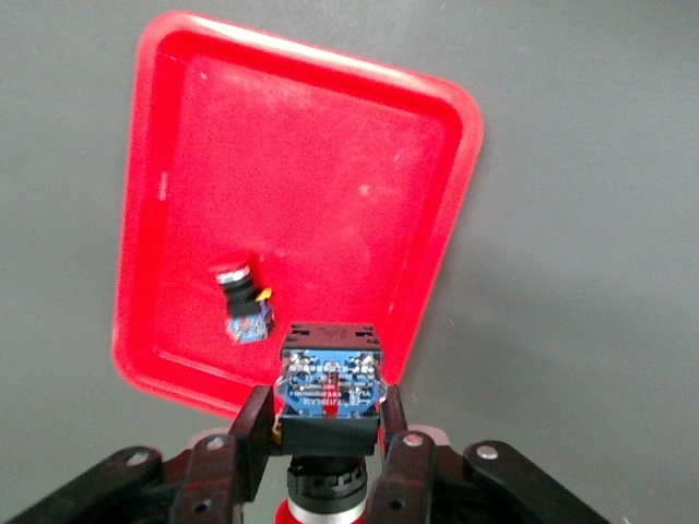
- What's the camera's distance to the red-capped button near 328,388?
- The red-capped button near 328,388 sits about 5.6 in away.
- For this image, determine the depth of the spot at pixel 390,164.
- Estimated at 13.6 in.
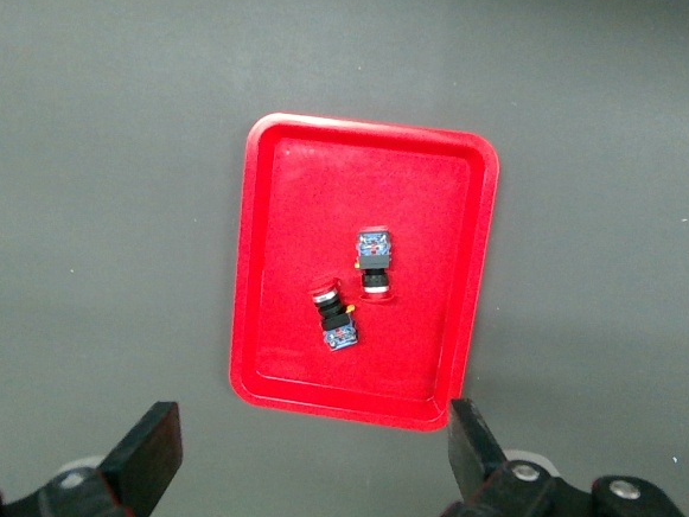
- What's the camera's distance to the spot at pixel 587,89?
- The spot at pixel 587,89 sits about 18.7 in away.
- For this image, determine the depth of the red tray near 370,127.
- Estimated at 18.9 in.
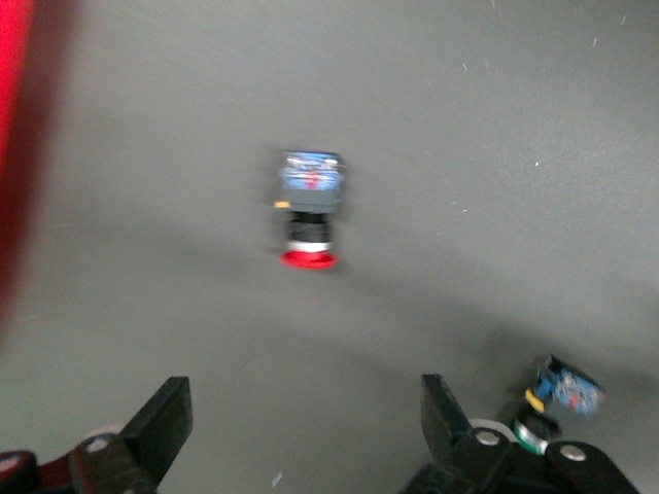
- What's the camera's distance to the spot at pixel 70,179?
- The spot at pixel 70,179 sits about 11.3 in away.
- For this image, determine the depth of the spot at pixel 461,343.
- Estimated at 12.5 in.
